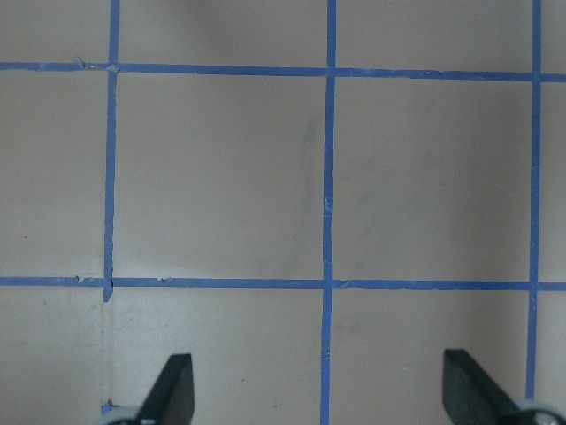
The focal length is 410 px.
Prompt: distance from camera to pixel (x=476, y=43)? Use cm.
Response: 46.6 centimeters.

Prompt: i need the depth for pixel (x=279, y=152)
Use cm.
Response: 46.2 centimeters.

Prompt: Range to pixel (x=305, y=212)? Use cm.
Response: 46.4 centimeters.

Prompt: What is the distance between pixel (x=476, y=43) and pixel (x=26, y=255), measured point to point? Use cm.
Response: 56.2 centimeters.

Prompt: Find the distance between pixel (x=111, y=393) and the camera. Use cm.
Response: 46.0 centimeters.

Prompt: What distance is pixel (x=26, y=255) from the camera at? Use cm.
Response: 45.5 centimeters.

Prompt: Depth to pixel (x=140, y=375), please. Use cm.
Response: 46.1 centimeters.

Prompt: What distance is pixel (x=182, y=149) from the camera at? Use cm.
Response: 45.9 centimeters.

